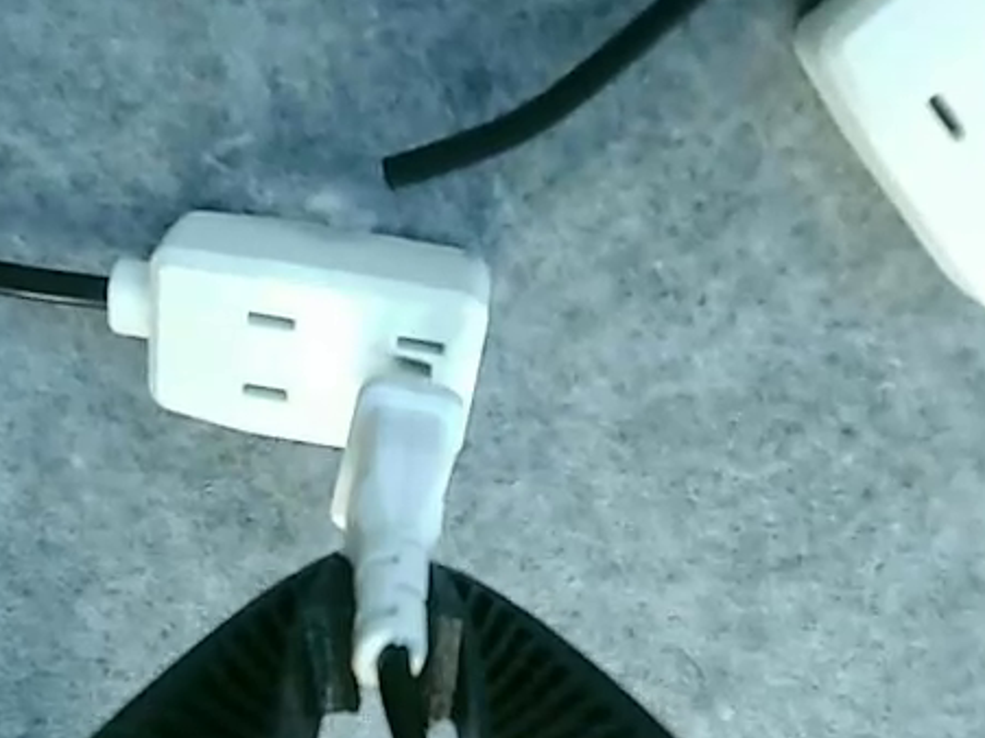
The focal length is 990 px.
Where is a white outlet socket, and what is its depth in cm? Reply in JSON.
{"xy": [289, 324], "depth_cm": 14.7}
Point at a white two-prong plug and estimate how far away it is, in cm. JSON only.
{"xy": [400, 470], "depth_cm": 12.8}
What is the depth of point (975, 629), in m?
0.188
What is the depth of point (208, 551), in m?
0.186
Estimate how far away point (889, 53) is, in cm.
13.1
